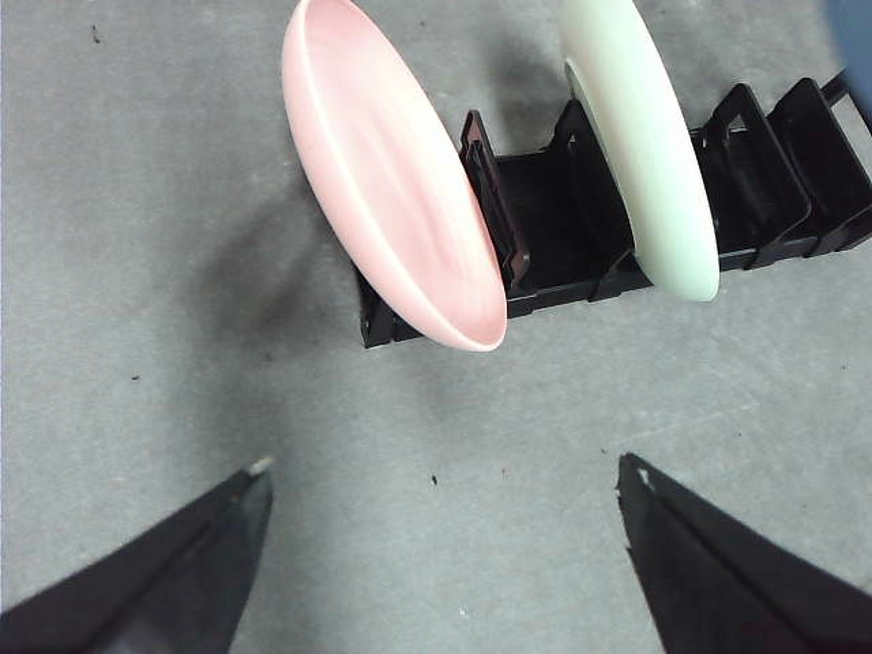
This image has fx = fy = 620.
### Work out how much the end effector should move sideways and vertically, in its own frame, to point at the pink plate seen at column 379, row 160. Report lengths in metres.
0.035 to the left, 0.040 up

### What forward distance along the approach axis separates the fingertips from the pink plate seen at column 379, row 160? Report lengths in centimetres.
22.2

